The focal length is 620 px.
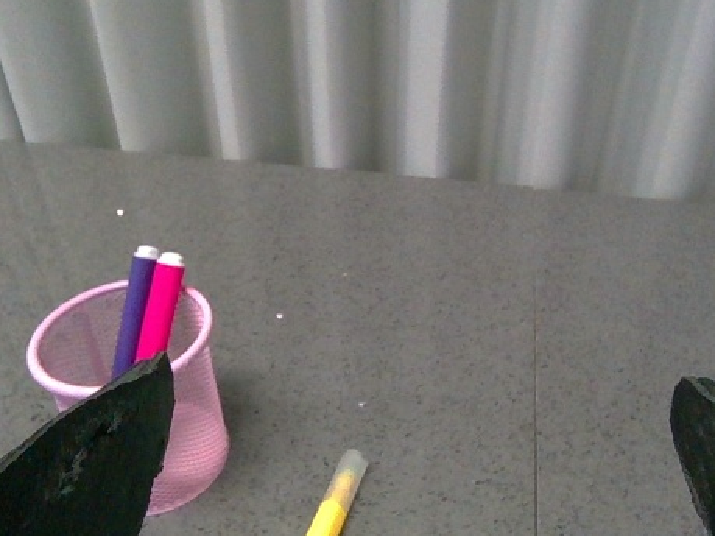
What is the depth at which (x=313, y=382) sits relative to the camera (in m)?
0.414

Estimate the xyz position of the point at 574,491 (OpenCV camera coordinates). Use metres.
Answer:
(0.119, 0.123, 0.340)

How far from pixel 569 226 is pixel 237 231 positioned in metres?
0.315

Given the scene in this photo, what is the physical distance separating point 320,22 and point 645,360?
44.9 cm

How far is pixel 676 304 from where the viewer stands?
0.480 m

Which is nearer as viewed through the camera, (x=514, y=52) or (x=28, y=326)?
(x=28, y=326)

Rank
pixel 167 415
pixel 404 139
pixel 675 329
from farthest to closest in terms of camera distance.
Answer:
pixel 404 139 > pixel 675 329 > pixel 167 415

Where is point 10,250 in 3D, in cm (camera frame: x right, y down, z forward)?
(-31.5, -1.7, 56.7)

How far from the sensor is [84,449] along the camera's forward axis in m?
0.077

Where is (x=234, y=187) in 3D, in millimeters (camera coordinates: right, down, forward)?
(-131, -86, 664)

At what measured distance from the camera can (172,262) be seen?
0.326 metres

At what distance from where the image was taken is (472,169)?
27.53 inches

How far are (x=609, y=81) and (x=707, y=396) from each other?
1.965 feet

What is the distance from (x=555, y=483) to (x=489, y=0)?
46.6 centimetres

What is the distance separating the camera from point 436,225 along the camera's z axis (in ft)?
1.939

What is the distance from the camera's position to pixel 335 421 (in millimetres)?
386

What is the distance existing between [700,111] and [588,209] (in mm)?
140

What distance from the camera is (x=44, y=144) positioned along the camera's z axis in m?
0.762

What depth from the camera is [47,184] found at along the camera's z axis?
2.213 feet

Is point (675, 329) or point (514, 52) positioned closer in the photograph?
point (675, 329)

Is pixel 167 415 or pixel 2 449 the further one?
pixel 2 449

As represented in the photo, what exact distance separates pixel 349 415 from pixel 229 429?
7.3 cm

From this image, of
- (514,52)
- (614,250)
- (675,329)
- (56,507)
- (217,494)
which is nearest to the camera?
(56,507)
